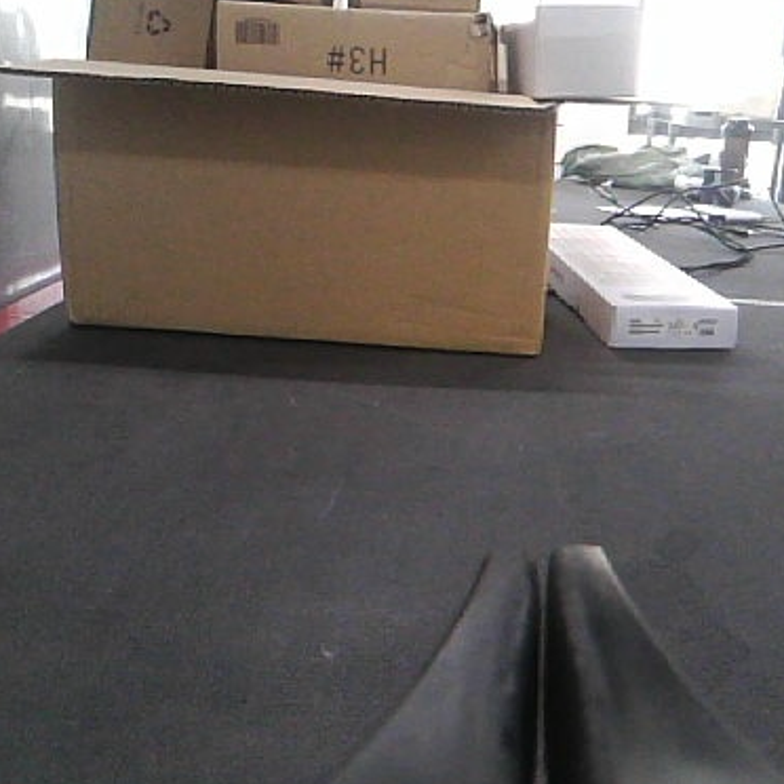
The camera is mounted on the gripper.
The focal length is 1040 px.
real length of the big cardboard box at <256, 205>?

43.8 cm.

